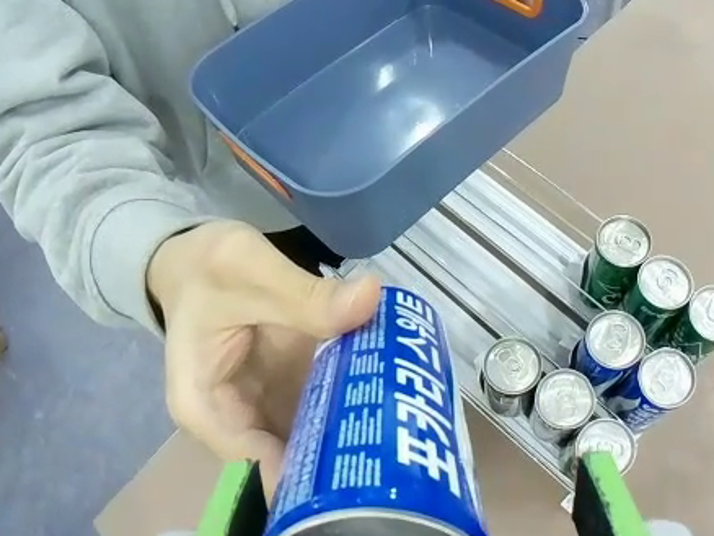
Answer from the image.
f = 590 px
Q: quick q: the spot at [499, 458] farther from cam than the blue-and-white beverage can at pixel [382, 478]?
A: yes
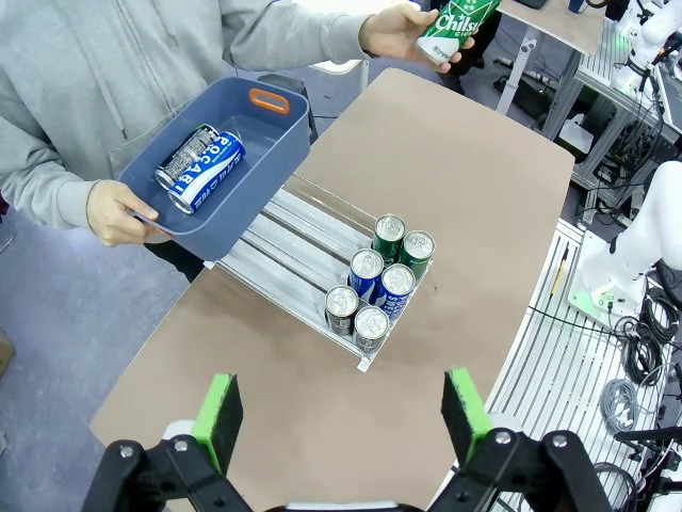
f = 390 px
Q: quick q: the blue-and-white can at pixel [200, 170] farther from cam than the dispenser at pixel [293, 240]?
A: no
